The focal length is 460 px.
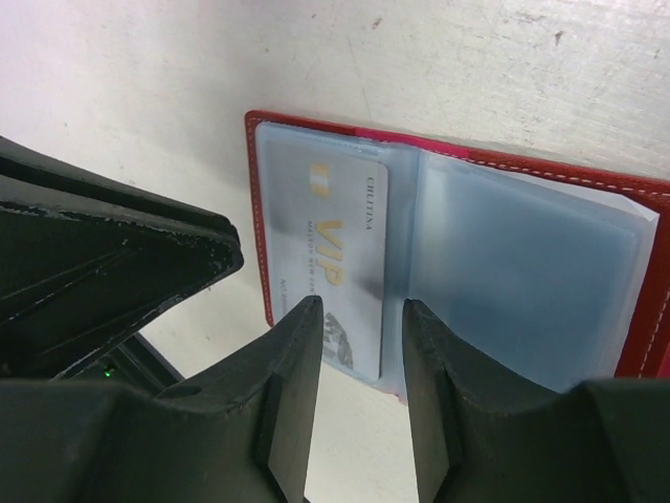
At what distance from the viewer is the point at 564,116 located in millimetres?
108

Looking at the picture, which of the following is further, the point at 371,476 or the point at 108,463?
the point at 371,476

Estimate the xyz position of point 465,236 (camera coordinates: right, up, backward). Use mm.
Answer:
(38, 4, -130)

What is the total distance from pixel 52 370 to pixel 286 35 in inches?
5.22

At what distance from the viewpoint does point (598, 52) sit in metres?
0.10

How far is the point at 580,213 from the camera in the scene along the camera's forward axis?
0.10m

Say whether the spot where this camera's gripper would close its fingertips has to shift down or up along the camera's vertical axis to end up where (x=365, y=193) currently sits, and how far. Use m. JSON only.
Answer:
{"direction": "up", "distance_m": 0.037}

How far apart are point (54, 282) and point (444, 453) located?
0.393 ft

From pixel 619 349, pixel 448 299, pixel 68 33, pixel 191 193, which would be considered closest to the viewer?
pixel 619 349

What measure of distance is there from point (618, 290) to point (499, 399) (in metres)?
0.06

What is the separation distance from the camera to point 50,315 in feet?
0.46

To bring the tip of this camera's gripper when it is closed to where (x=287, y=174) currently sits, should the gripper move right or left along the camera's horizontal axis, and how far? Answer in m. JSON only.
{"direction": "left", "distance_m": 0.026}

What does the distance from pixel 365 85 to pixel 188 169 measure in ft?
0.41

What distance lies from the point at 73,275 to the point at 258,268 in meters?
0.10

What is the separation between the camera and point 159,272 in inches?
5.90

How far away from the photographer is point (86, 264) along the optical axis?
0.451 ft

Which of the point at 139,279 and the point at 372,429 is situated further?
the point at 372,429

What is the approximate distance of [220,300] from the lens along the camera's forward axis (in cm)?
26.4

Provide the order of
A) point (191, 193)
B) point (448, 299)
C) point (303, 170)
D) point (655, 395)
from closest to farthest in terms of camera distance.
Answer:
point (655, 395) < point (448, 299) < point (303, 170) < point (191, 193)

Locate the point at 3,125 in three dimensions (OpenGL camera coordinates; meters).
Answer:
(-0.298, 0.114, -0.429)

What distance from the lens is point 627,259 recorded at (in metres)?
0.10

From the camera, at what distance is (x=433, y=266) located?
142mm

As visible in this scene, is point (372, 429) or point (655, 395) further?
point (372, 429)

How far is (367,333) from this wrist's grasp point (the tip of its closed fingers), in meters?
0.03

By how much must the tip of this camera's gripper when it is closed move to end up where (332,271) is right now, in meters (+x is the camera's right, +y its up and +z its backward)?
(-0.009, 0.010, -0.022)

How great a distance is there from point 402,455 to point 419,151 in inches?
5.33

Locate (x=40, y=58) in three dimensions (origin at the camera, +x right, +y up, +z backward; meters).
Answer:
(-0.198, 0.130, -0.319)
